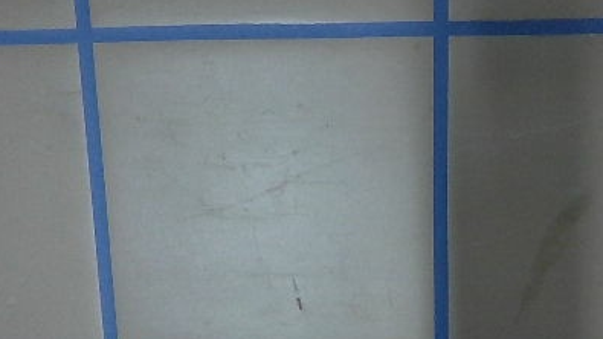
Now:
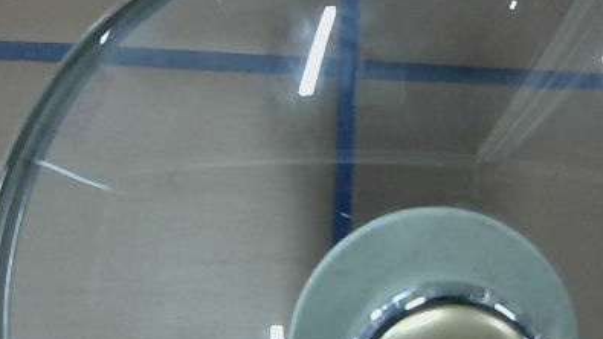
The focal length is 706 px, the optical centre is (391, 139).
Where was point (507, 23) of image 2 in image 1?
out of view
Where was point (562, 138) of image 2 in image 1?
out of view
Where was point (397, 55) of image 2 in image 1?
out of view
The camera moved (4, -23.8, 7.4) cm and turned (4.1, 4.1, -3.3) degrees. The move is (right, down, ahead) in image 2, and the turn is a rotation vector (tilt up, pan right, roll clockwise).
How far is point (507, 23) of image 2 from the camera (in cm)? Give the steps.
Match in image 1: out of view, so can't triangulate
Estimated depth ≈ 34.3 cm
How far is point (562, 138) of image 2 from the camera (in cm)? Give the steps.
Match in image 1: out of view, so can't triangulate
Estimated depth ≈ 36.4 cm
